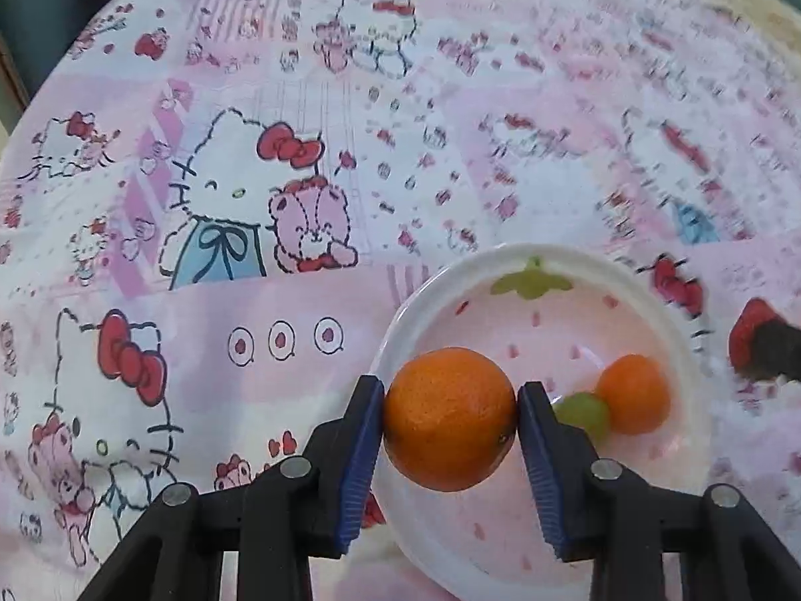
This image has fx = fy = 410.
* **width of the orange in scene:** 0.036 m
* **closer one (the plate, the orange):** The orange
* **distance from the orange located at (450, 418) to the grape located at (585, 413):** 0.111 m
